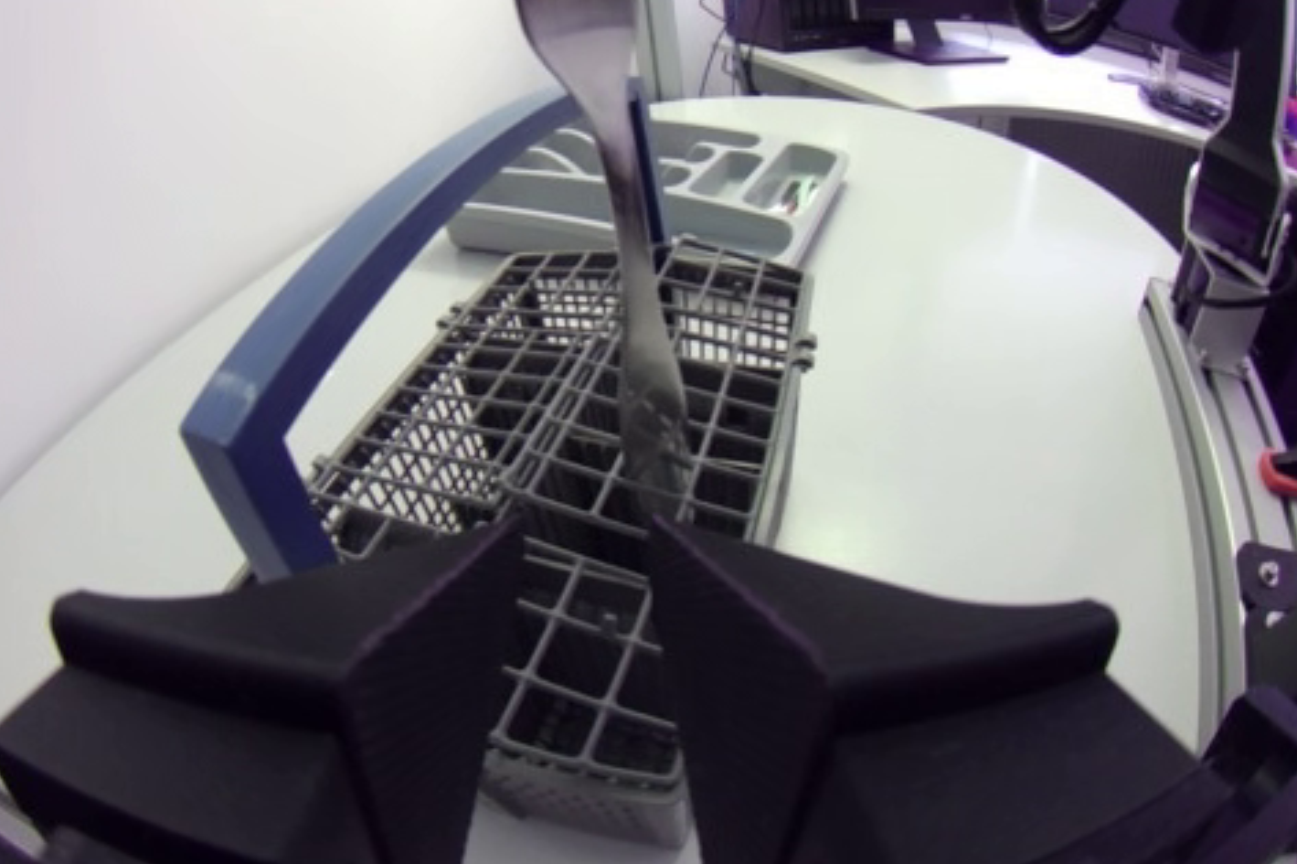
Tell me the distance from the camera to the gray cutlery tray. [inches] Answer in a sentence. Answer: It's about 22.1 inches away.
